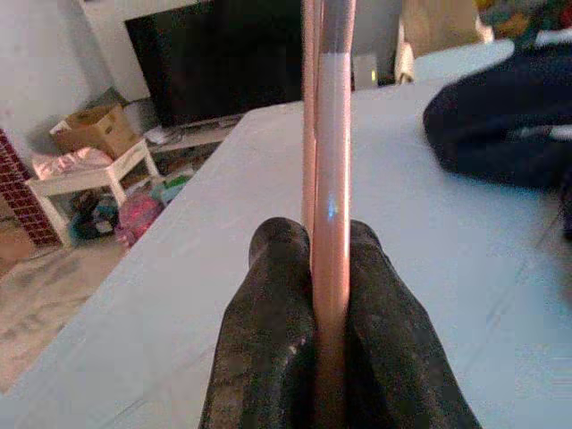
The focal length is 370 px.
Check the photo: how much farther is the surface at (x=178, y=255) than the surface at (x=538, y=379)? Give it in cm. Roughly 15.4 cm
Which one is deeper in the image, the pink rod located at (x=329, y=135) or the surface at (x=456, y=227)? The surface at (x=456, y=227)
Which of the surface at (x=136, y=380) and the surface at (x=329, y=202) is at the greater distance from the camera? The surface at (x=136, y=380)
